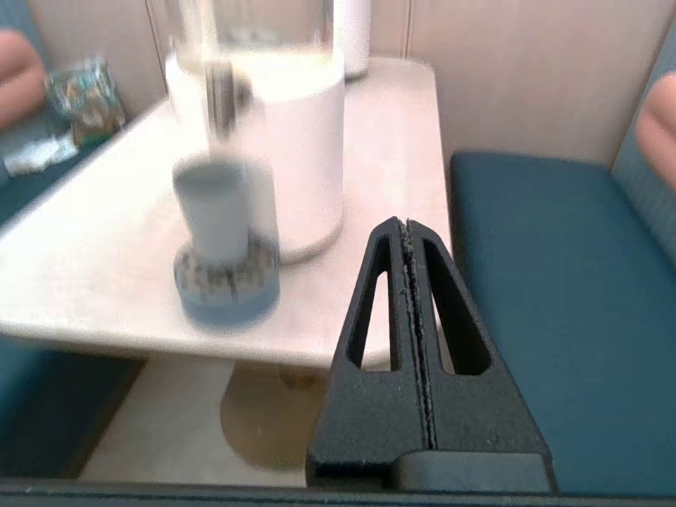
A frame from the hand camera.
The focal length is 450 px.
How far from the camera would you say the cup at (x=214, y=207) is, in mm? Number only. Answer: 476
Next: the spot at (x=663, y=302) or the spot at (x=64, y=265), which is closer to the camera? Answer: spot at (x=64, y=265)
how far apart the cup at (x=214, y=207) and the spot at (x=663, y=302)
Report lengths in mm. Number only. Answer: 995
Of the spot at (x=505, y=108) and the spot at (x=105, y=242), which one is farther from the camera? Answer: spot at (x=505, y=108)
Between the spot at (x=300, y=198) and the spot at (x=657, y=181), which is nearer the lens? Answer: spot at (x=300, y=198)
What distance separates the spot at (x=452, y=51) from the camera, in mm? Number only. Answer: 1322
